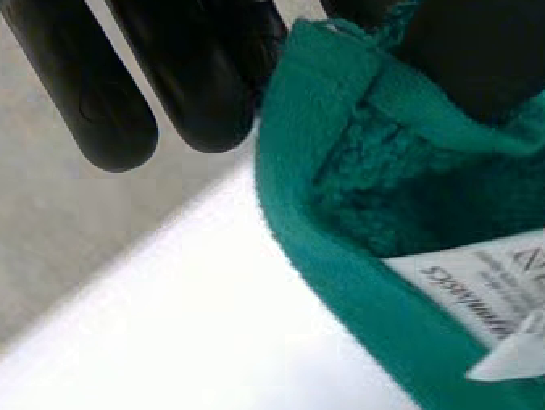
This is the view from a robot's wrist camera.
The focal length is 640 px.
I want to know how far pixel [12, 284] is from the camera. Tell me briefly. Pixel [12, 284] has a depth from the camera of 62.3 centimeters.
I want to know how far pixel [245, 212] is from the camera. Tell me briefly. Pixel [245, 212] has a depth from the camera of 55.9 centimeters.
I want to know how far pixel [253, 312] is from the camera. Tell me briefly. Pixel [253, 312] has a depth from the camera of 42.2 centimeters.
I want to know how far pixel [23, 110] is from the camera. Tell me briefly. Pixel [23, 110] has a depth from the camera of 58.3 centimeters.
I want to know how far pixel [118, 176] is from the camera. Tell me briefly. Pixel [118, 176] has a depth from the camera of 62.8 centimeters.
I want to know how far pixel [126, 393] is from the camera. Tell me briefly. Pixel [126, 393] has a depth from the camera of 43.4 centimeters.
